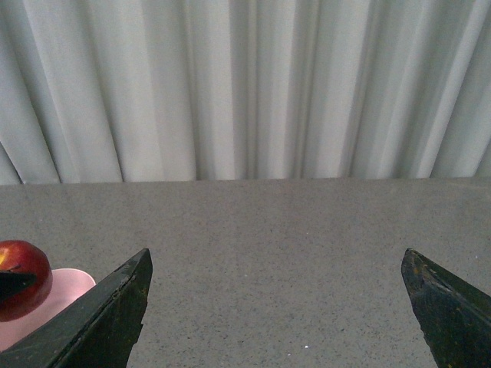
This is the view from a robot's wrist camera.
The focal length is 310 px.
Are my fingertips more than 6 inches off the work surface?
Yes.
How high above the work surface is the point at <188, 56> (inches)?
It's 10.8 inches up.
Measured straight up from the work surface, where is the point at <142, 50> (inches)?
Its height is 11.3 inches.
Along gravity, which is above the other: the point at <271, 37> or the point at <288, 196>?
The point at <271, 37> is higher.
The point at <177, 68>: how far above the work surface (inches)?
It's 10.0 inches up.
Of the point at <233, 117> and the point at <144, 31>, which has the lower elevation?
It's the point at <233, 117>.
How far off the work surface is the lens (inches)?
The camera is at 13.9 inches.
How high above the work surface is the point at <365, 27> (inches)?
Its height is 12.8 inches.
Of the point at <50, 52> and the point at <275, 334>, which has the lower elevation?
It's the point at <275, 334>.
